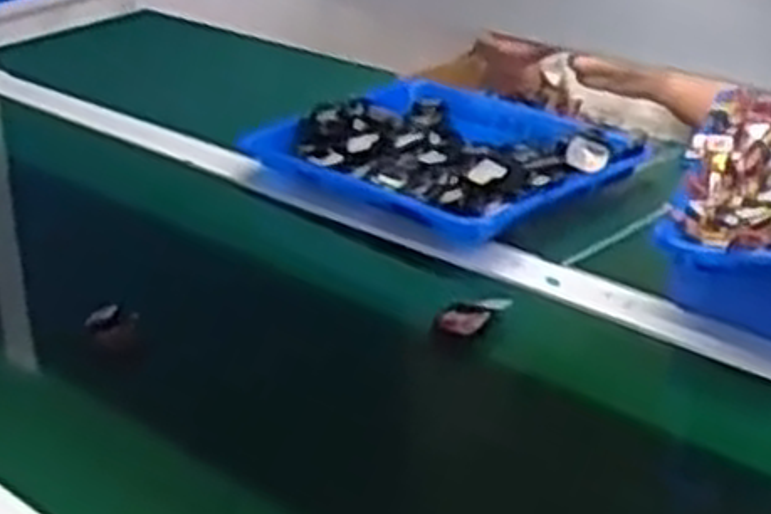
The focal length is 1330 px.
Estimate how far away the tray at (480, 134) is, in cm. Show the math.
Edges: (240, 142), (645, 153)
True size ≈ 38.3 cm
Apparent size = √((645 − 240)² + (153 − 142)²) = 405 px
Distance from the camera = focal length × true size / apparent size = 1330 × 38.3 / 405 = 125.8 cm
